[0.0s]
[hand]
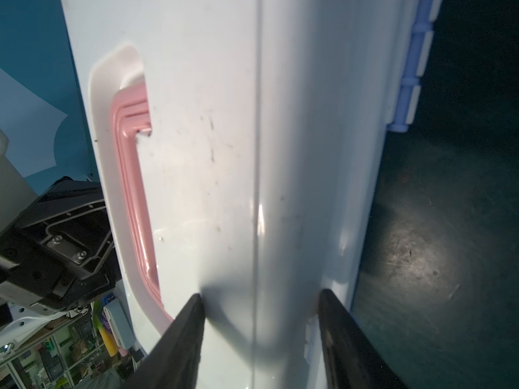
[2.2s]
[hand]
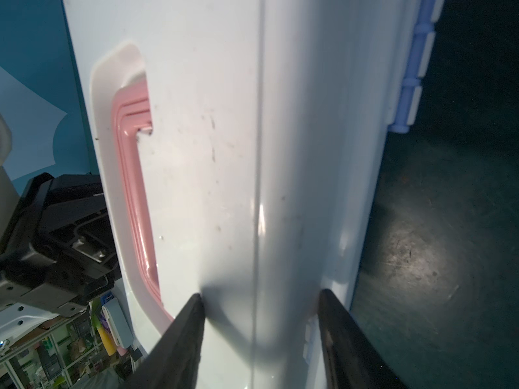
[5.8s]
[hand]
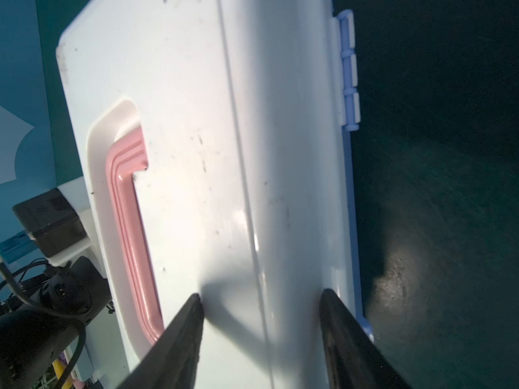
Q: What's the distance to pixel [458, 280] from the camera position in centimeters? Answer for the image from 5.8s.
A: 14.8 centimetres.
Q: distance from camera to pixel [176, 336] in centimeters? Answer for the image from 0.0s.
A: 7.0 centimetres.
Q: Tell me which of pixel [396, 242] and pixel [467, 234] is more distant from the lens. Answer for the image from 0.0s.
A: Pixel [396, 242].
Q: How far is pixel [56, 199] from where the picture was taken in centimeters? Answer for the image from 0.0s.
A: 15.9 centimetres.
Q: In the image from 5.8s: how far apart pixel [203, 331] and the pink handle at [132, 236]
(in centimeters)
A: 6.1 centimetres.
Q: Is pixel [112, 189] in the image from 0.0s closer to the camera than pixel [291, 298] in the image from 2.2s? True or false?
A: False.
